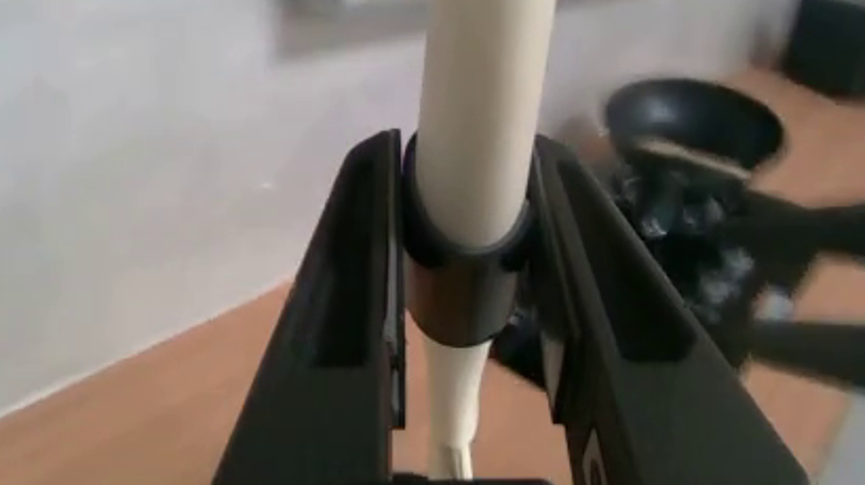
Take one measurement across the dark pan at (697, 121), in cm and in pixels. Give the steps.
Physical size ~ 25.3 cm
Opposite edges: (603, 112), (784, 130)
Apparent size = sqrt((784 - 603)**2 + (130 - 112)**2) = 182 px
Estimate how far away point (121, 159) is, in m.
0.682
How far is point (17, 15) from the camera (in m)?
0.569
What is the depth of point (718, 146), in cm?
103.7
